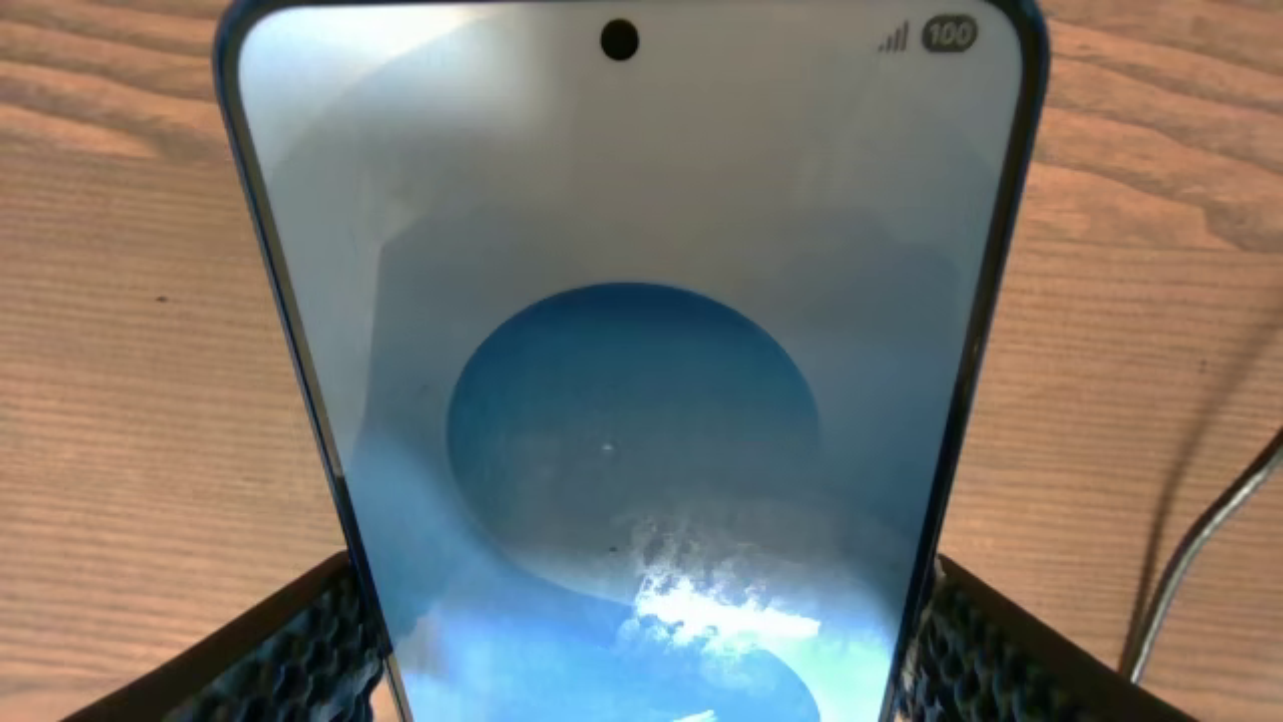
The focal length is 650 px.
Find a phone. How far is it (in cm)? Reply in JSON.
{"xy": [634, 213], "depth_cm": 6.5}
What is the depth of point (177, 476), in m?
0.206
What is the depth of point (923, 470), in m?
0.076
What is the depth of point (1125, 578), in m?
0.223
